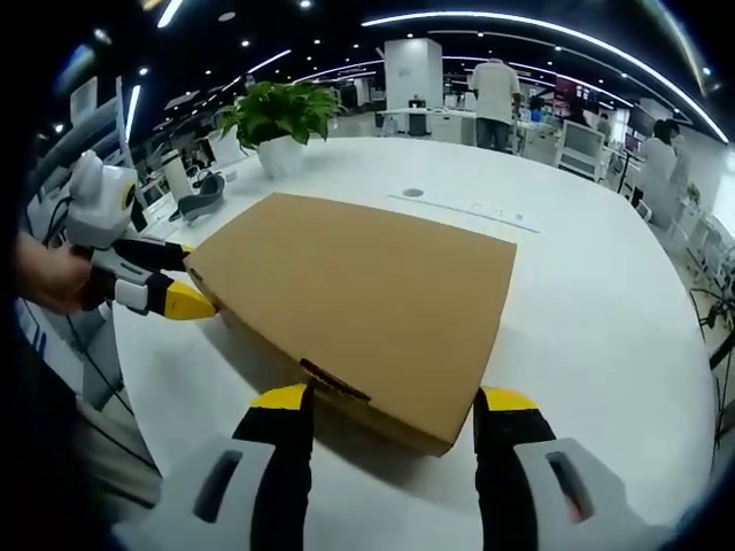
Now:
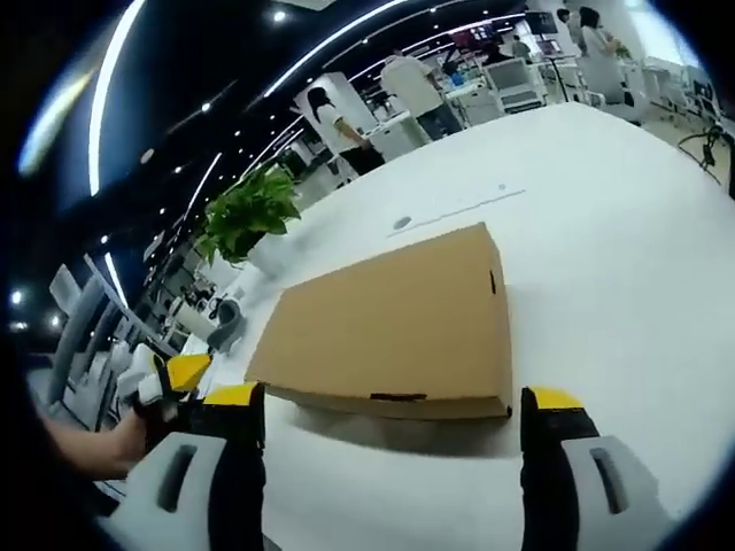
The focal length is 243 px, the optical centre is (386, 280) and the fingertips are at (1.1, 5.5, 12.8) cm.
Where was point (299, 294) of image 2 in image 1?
[285, 203]
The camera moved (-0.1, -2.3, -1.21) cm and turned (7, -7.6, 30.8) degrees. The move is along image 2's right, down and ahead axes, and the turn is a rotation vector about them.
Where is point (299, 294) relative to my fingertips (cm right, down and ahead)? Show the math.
Match in image 1: (285, 203)
Lens distortion: too large to triangulate
Estimated depth ~ 30.8 cm
Right of the camera ~ -11.6 cm
Down from the camera ~ 1.9 cm
From the fingertips = (right, down, depth) - fingertips = (-11.6, 1.9, 30.8) - (1.1, 5.5, 12.8) = (-12.7, -3.6, 18.0) cm
Is that point where the fingertips would close? no
